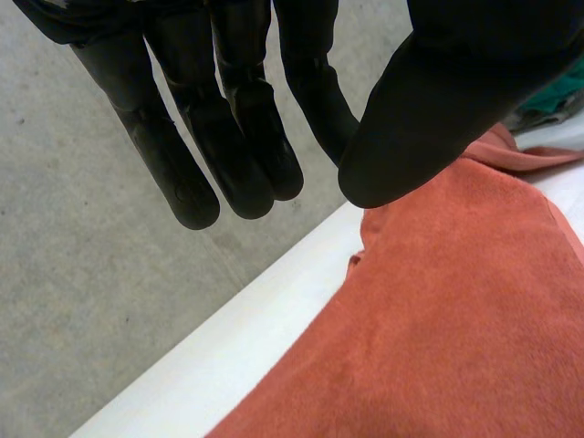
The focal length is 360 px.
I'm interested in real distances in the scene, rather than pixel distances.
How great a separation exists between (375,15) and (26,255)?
3.212 ft

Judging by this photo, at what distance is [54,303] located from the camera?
2.044ft

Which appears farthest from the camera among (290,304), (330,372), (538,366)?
(290,304)

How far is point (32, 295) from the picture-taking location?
2.002ft

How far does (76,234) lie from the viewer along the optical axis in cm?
64.2

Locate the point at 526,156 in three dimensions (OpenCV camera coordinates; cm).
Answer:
(27.9, -7.8, 42.3)

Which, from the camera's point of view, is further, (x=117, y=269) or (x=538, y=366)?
(x=117, y=269)

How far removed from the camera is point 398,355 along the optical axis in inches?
12.00

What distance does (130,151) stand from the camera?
686 mm

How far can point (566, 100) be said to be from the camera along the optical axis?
1.714 feet

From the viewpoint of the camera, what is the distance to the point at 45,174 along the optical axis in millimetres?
626

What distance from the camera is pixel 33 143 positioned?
62.0cm

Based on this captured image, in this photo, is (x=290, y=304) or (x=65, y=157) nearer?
(x=290, y=304)

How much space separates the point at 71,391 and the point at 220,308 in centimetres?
29.3

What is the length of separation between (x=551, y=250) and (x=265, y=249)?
22.29 inches

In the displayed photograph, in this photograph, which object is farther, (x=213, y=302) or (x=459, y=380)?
(x=213, y=302)

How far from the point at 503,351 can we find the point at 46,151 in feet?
2.392

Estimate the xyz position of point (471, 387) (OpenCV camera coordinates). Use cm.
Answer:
(12.2, 11.3, 24.3)

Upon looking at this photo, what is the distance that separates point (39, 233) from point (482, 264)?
68.1 cm

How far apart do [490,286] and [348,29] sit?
82.0cm

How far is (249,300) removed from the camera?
0.675 meters

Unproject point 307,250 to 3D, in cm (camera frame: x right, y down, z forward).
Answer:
(3.1, 5.8, 72.9)

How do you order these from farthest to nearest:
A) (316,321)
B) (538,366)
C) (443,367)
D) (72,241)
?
(72,241), (316,321), (443,367), (538,366)
